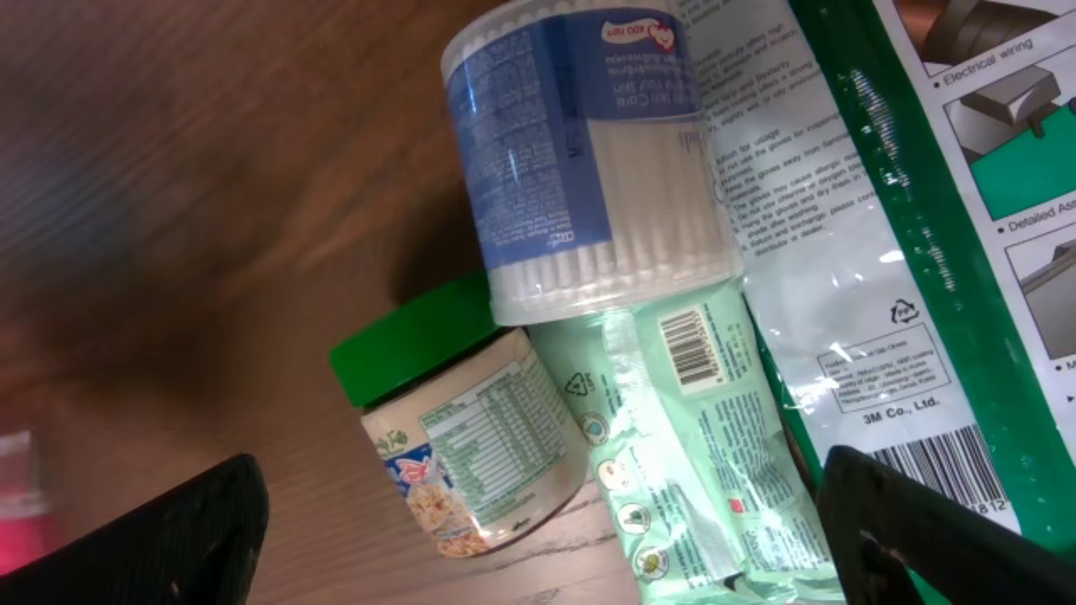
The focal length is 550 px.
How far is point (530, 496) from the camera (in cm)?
17.1
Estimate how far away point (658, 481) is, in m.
0.200
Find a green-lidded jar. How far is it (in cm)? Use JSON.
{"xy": [476, 437], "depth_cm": 17.0}
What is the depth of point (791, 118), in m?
0.176
